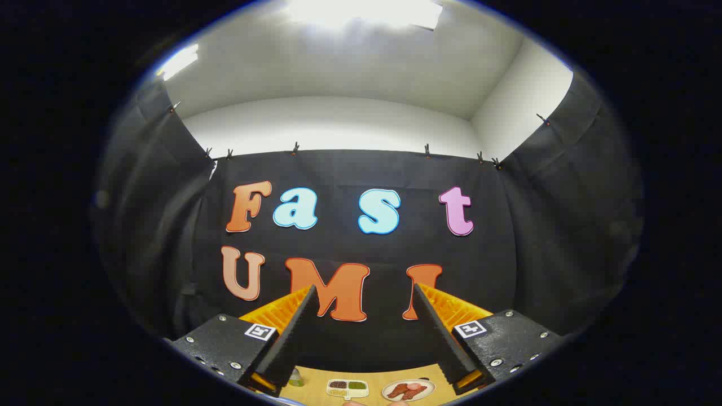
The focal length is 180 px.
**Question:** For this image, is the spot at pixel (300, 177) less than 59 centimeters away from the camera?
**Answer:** No

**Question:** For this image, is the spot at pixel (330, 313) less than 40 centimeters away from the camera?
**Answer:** No

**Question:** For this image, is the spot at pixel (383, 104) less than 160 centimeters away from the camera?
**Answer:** No

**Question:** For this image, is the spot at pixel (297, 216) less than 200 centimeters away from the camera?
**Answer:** Yes

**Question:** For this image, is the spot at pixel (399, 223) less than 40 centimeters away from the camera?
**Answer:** No

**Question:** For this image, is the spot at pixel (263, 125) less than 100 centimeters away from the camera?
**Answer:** No

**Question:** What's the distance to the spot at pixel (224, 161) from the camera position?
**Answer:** It's about 96.6 centimeters away.

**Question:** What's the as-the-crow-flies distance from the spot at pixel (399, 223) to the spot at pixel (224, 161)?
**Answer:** They're about 122.7 centimeters apart.

